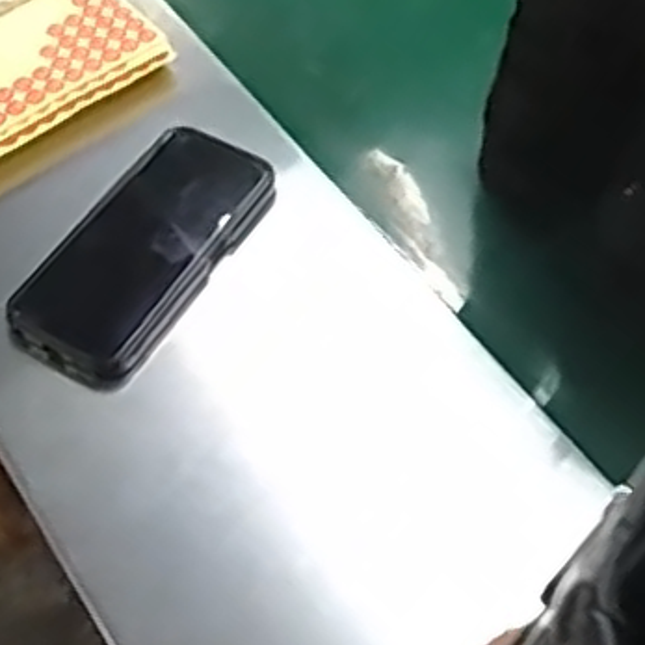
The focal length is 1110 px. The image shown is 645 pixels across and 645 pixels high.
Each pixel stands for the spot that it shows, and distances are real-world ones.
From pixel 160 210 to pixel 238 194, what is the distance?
0.048 metres

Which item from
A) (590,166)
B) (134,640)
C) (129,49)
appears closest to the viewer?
(134,640)

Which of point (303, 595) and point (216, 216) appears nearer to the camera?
point (303, 595)

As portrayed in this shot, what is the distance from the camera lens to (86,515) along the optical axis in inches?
22.13

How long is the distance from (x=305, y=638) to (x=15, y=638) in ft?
2.929

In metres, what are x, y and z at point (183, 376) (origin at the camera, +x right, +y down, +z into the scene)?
(-0.075, 0.029, 0.607)

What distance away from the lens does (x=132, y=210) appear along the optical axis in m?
0.658

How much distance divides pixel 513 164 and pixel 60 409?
297 mm

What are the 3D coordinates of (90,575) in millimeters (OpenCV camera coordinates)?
(-111, 120, 548)

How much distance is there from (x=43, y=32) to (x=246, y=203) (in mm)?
196

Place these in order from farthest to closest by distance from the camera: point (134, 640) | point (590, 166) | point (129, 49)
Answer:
point (129, 49), point (590, 166), point (134, 640)

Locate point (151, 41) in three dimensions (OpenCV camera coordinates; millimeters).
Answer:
(-111, -182, 716)

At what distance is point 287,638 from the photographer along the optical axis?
541 mm

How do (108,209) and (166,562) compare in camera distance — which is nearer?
(166,562)

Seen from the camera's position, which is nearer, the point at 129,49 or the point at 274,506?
the point at 274,506

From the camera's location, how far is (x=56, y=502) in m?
0.569

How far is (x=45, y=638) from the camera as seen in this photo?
52.43 inches

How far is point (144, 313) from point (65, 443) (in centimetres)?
8.1

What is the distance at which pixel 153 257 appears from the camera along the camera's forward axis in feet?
2.087

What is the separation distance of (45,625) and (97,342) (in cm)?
82.7

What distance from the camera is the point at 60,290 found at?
62.8 cm

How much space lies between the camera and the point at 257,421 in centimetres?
60.3

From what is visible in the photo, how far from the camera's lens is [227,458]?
22.80 inches
